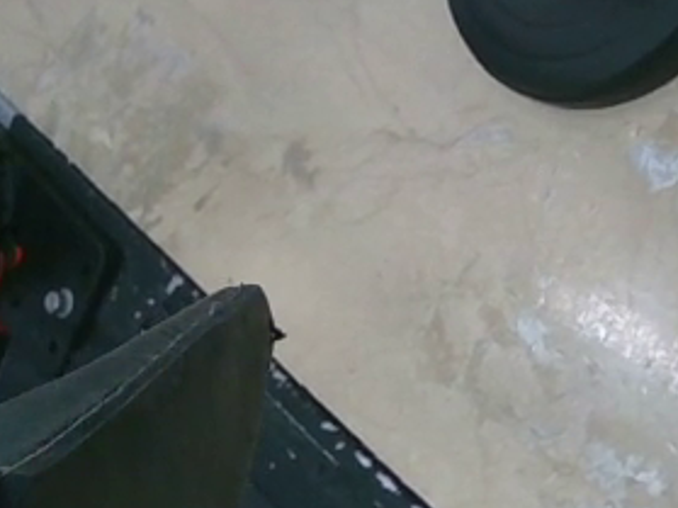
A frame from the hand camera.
In terms of distance to the camera, which is greater: pixel 416,409 or pixel 40,416? Farther: pixel 416,409
In terms of distance to the camera, which is greater: pixel 511,351 or pixel 229,130? Farther: pixel 229,130
In terms of distance to the camera, which is greater: pixel 547,295 or pixel 348,25? Farther: pixel 348,25
Where along the depth axis is pixel 387,424, counting from the camera? Depth: 15.1in.
